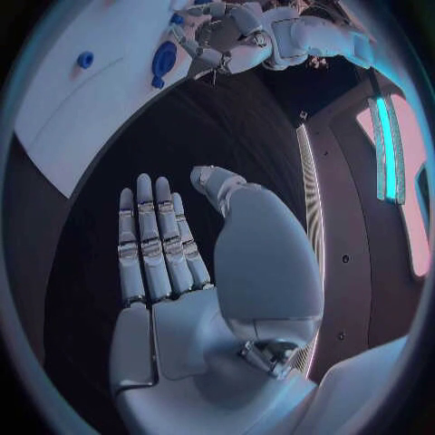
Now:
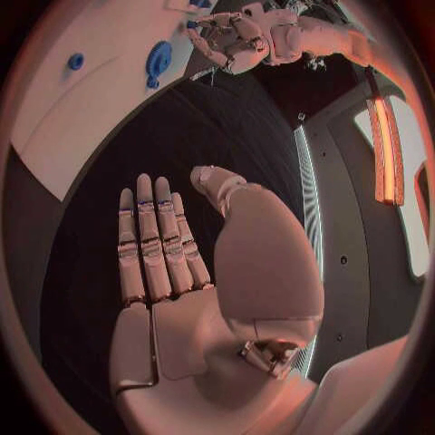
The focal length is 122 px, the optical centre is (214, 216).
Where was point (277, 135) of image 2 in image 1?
[279, 134]
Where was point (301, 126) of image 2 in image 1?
[303, 124]
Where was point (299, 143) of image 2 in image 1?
[301, 141]
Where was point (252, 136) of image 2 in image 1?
[254, 135]
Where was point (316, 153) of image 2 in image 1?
[318, 151]
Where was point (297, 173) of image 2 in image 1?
[299, 171]
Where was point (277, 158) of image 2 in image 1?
[280, 157]
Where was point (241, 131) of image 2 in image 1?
[243, 131]
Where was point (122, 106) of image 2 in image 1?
[129, 105]
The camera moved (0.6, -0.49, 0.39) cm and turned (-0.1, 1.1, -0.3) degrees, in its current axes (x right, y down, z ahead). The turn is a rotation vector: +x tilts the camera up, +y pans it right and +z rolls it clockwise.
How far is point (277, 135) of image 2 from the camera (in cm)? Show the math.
In image 1: (279, 134)
Lens distortion: too large to triangulate
Estimated depth ≈ 145.1 cm
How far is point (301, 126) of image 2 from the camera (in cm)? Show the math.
In image 1: (303, 124)
Lens distortion: too large to triangulate
Estimated depth ≈ 201.7 cm
